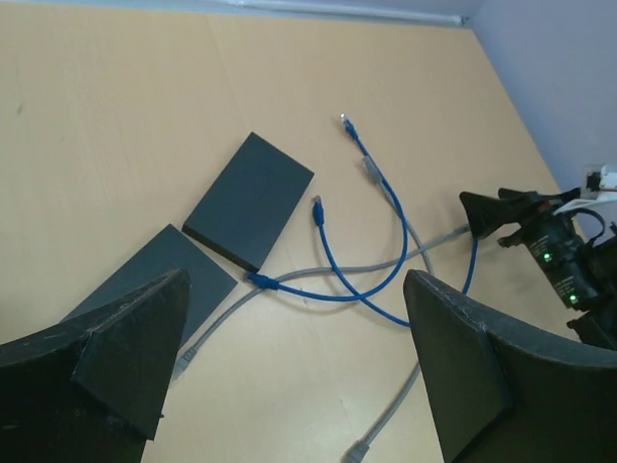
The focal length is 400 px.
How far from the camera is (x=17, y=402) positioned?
0.06 m

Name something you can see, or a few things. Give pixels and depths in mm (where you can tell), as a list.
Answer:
- grey plug (186, 356)
- blue plug (261, 280): 451 mm

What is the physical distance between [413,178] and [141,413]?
1.881ft

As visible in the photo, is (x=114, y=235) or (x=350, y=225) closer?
(x=114, y=235)

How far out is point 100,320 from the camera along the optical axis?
0.09m

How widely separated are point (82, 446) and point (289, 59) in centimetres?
61.9

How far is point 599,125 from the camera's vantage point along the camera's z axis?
0.71 metres

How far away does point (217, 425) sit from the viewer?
393 mm

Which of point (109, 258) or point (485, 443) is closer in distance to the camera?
point (485, 443)

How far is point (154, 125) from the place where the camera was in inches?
19.17

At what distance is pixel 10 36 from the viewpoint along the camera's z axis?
46.0 cm

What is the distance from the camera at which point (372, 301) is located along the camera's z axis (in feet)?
1.69

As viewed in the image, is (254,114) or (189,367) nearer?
(189,367)

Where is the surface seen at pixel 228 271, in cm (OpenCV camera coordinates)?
(-9.2, 4.6, 45.6)

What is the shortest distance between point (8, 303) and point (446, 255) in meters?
0.54

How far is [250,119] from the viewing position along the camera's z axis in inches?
21.44

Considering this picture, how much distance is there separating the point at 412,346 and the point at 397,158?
11.33 inches

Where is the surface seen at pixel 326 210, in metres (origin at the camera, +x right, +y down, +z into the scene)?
(0.024, -0.029, 0.537)
